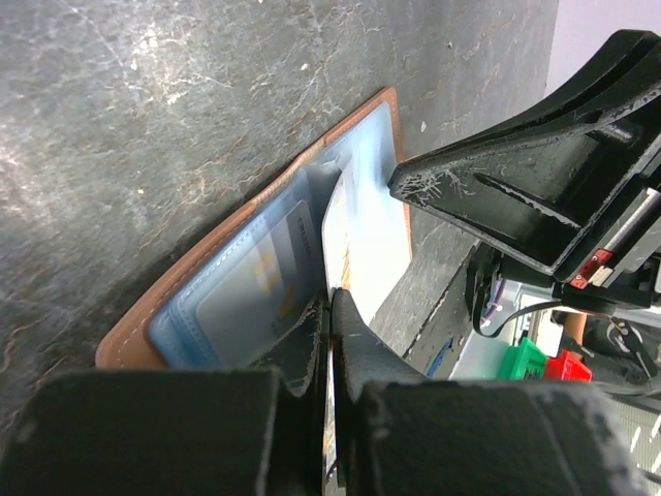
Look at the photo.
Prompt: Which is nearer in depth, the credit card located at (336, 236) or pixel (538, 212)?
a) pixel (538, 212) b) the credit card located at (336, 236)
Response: b) the credit card located at (336, 236)

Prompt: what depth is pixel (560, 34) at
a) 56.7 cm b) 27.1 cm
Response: a) 56.7 cm

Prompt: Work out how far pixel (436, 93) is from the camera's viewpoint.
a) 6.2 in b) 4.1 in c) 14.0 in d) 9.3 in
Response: d) 9.3 in

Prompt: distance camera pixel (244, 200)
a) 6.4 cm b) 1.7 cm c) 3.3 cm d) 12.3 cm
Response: d) 12.3 cm

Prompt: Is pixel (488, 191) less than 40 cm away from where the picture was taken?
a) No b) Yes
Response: b) Yes

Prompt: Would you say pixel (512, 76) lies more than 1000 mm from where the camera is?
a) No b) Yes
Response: a) No

